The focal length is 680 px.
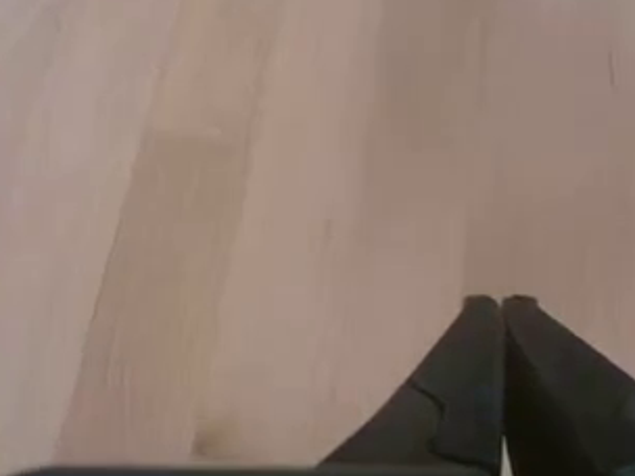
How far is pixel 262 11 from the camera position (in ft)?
1.071

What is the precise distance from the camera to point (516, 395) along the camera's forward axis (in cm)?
8.7

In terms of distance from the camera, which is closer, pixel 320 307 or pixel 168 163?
pixel 320 307

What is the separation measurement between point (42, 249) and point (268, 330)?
0.093 metres

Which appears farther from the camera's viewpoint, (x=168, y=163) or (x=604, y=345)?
(x=168, y=163)

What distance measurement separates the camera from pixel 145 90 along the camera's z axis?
0.313 m

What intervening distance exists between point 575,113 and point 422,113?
0.237ft

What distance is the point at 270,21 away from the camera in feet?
1.064

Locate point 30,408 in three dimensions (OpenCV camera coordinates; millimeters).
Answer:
(-100, 61, 265)

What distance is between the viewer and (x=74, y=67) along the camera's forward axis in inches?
12.48

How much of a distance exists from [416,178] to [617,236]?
92 mm

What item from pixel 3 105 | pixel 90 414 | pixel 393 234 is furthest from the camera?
pixel 3 105

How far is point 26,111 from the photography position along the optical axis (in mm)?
310

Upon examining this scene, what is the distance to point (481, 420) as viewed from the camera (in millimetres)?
65

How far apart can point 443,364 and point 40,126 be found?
269mm

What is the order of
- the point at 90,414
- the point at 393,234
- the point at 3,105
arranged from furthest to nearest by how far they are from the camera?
the point at 3,105
the point at 393,234
the point at 90,414

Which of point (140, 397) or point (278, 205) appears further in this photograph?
point (278, 205)

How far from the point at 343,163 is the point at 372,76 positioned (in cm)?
4.7

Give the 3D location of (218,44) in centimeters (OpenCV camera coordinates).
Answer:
(-4.3, -8.7, 32.0)

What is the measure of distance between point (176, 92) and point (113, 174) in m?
0.045

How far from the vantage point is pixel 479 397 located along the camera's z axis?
69mm

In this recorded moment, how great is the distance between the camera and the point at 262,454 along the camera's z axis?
25.6 centimetres

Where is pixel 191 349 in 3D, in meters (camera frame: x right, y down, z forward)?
(-0.046, 0.042, 0.271)
